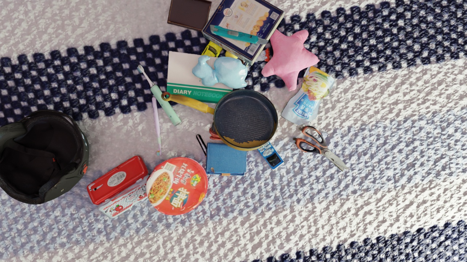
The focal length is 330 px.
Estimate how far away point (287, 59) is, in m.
1.009
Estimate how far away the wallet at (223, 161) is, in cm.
108.9
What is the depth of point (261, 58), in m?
1.050
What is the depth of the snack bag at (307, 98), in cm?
109.0
